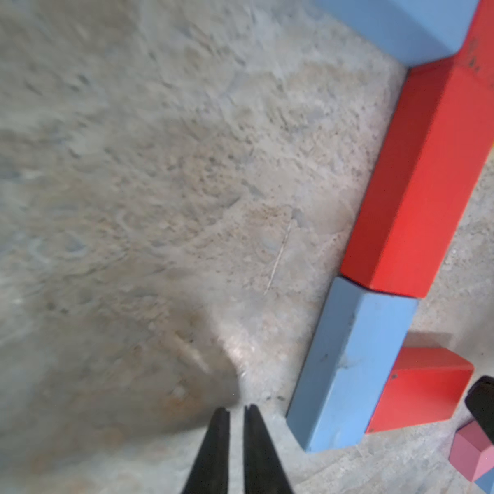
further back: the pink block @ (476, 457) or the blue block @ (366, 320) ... The pink block.
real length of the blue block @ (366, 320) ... 6.1 centimetres.
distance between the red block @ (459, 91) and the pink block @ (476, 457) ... 21.2 centimetres.
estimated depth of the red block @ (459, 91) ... 7.5 centimetres.
